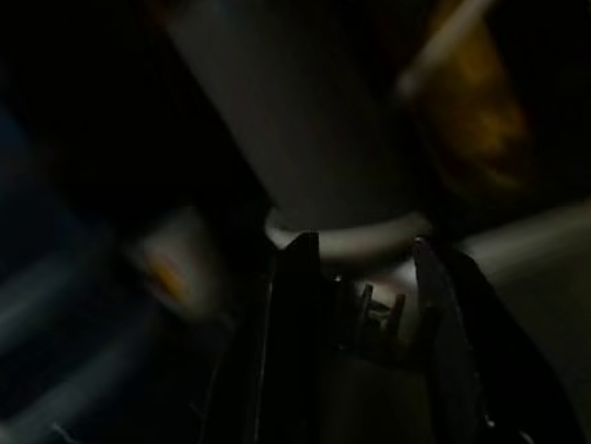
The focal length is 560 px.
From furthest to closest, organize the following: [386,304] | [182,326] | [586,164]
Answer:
[182,326] → [586,164] → [386,304]

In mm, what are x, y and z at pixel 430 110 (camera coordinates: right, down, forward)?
(110, -91, 447)

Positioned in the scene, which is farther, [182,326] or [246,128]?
[182,326]

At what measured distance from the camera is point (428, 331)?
0.294 ft

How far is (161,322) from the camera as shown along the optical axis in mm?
564

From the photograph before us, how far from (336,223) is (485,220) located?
0.373 feet

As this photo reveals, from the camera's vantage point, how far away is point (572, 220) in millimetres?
385

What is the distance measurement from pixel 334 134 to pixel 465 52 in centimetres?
11.8

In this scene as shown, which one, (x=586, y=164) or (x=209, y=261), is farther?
(x=209, y=261)

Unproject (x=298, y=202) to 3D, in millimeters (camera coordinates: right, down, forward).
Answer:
(3, -16, 431)

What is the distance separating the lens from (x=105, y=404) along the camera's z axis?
501mm

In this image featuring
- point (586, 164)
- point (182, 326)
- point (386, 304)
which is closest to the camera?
point (386, 304)

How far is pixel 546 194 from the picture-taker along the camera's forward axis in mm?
402

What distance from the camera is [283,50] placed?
15.60 inches

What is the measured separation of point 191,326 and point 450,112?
12.34 inches

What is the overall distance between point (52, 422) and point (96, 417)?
34mm

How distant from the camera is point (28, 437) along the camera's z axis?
474mm

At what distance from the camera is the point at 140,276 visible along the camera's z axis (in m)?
0.558

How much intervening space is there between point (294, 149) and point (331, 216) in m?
0.060

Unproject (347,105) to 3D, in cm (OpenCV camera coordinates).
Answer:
(4.0, -9.1, 42.5)

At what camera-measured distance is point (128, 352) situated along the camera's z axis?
53.2 centimetres

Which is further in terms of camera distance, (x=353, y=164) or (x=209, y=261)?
(x=209, y=261)

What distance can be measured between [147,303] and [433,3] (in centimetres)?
38.0
